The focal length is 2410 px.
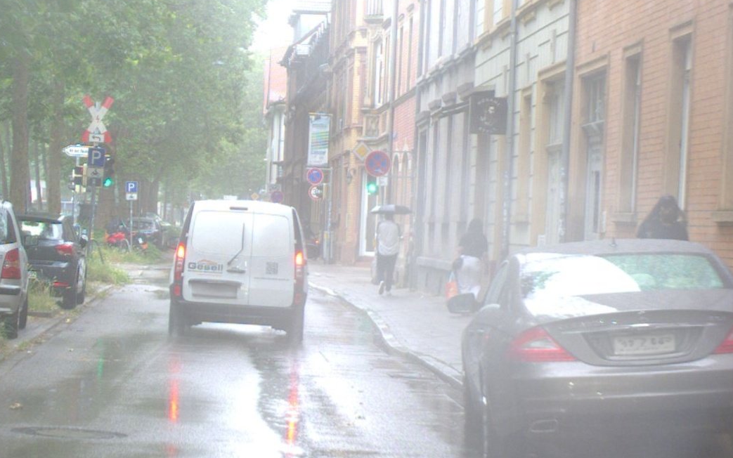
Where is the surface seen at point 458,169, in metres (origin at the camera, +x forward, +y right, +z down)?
(51.36, 1.95, -1.26)

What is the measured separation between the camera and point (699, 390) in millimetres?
14287

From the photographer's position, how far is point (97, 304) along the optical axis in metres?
36.1

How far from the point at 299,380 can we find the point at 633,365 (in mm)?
15959

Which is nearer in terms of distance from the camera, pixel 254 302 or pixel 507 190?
pixel 254 302

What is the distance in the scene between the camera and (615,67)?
3087cm

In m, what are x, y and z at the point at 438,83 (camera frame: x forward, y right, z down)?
(55.58, 1.66, -3.32)

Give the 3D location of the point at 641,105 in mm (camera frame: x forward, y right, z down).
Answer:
(28820, 3265, -1466)

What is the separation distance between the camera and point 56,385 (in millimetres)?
20360

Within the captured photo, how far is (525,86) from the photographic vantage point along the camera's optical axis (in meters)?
40.0

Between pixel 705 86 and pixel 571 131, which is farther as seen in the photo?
pixel 571 131

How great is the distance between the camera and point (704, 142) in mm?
25778

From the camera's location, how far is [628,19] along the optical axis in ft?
98.4

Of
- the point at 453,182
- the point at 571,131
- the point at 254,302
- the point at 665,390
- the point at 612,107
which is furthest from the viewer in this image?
the point at 453,182

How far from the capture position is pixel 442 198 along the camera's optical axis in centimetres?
5628

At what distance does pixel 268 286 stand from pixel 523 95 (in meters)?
10.9

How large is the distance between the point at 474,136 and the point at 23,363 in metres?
26.0

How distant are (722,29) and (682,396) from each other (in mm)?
10795

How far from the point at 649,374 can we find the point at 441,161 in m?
42.1

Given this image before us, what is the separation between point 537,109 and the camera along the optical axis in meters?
38.2

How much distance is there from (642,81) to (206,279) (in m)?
5.94

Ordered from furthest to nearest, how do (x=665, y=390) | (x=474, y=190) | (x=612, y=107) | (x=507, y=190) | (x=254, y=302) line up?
1. (x=474, y=190)
2. (x=507, y=190)
3. (x=612, y=107)
4. (x=254, y=302)
5. (x=665, y=390)

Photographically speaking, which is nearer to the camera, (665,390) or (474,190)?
(665,390)
